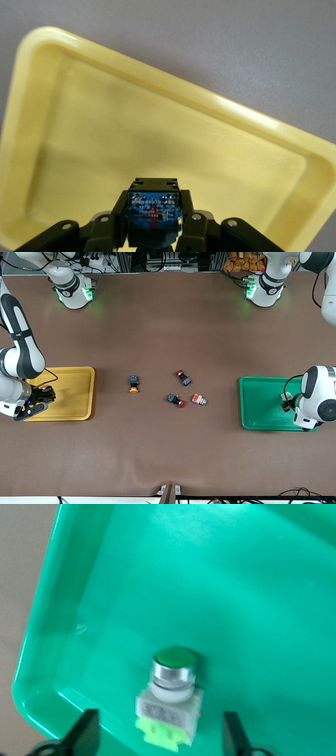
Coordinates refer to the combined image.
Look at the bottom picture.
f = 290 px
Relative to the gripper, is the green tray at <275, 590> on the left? No
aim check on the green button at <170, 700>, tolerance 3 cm Yes
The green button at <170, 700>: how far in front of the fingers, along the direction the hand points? 2.1 cm
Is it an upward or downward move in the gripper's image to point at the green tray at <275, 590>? Up
